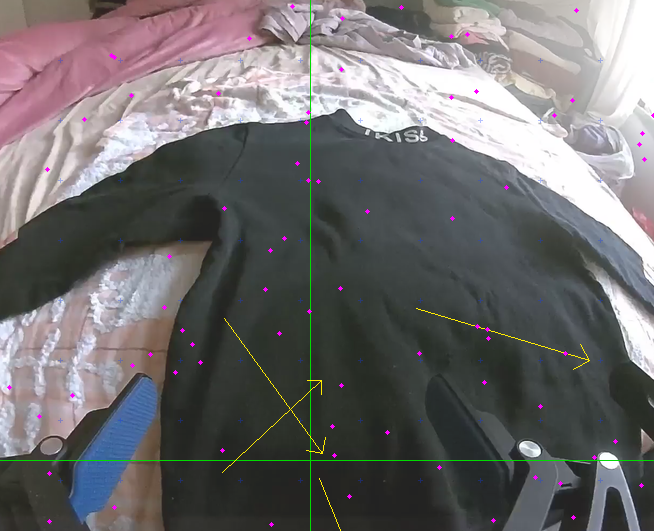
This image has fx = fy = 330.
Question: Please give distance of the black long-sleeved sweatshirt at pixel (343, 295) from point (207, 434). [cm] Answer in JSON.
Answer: {"estimate_cm": 12.4}

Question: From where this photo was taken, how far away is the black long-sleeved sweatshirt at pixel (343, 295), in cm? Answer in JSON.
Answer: {"estimate_cm": 22.3}

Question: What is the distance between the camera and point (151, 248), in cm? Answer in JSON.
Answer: {"estimate_cm": 24.4}

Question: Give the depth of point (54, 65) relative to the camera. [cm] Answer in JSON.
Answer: {"estimate_cm": 48.1}

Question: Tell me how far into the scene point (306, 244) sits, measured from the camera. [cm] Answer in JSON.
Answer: {"estimate_cm": 25.5}

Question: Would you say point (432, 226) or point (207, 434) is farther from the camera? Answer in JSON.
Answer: {"estimate": "point (432, 226)"}

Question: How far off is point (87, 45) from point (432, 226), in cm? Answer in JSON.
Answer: {"estimate_cm": 91.7}

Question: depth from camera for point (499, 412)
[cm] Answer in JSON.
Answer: {"estimate_cm": 19.1}

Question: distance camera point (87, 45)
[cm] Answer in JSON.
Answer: {"estimate_cm": 54.2}

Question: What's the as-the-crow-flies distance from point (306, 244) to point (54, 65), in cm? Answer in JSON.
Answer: {"estimate_cm": 82.1}

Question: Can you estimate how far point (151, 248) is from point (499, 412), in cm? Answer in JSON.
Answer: {"estimate_cm": 29.5}

